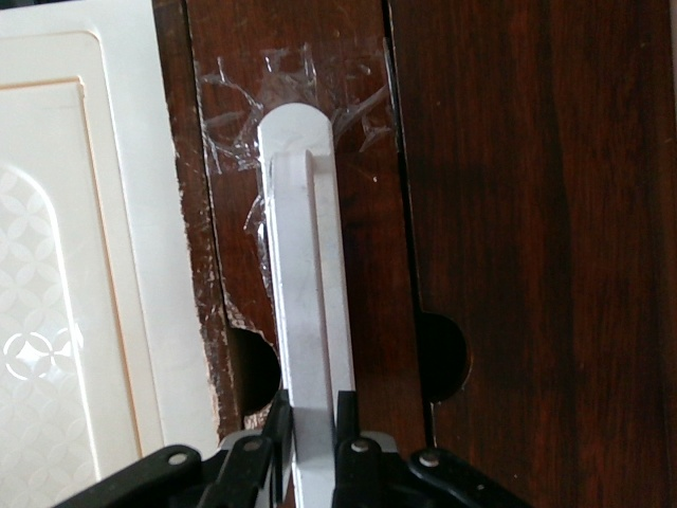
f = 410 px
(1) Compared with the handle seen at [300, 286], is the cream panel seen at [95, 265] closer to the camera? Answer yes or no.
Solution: No
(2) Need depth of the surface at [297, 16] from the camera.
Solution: Approximately 16.8 centimetres
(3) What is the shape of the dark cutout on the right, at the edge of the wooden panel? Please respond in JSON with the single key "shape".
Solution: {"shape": "semicircle"}
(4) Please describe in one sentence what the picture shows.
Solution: The picture shows the black jaws of a gripper on either side of a long white bar with a rounded end, in front of dark reddish-brown wooden panels, with a cream panel on the left.
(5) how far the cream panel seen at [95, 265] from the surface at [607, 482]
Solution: Approximately 25.8 centimetres
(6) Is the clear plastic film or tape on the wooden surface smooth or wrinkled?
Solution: It is wrinkled.
